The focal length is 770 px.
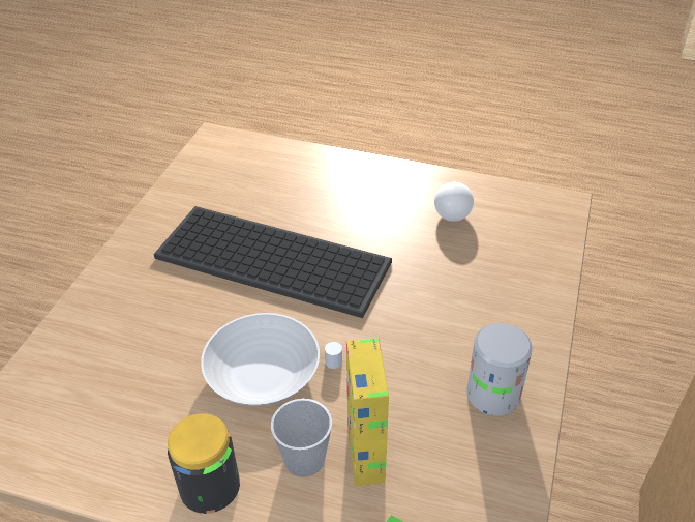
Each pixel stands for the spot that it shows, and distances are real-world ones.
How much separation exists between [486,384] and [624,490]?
1.149 m

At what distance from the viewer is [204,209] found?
1324mm

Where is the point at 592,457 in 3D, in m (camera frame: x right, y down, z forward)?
(0.640, 0.513, 1.991)

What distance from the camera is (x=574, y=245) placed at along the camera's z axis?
1.269m

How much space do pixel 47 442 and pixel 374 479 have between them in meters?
0.424

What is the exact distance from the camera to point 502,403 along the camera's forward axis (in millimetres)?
1002

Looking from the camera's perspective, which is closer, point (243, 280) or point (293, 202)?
point (243, 280)

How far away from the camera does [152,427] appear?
102.3cm

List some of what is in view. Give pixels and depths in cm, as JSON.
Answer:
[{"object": "cylinder", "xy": [333, 354], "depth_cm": 106.8}, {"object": "box", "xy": [367, 410], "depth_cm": 84.8}, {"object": "ball", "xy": [454, 201], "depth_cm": 127.0}, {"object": "keyboard", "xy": [276, 260], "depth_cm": 122.6}]

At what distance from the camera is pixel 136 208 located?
1350 millimetres

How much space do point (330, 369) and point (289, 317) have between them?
0.314 ft

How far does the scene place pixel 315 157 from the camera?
145.4cm

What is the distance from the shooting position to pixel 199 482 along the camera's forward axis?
0.877 metres

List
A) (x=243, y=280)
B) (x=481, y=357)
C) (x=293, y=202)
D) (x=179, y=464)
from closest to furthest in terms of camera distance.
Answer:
(x=179, y=464)
(x=481, y=357)
(x=243, y=280)
(x=293, y=202)

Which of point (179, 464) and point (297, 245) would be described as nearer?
point (179, 464)

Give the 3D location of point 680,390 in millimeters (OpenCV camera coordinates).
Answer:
(940, 367, 2140)

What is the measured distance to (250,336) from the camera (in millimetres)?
1116

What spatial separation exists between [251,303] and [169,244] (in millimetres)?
184
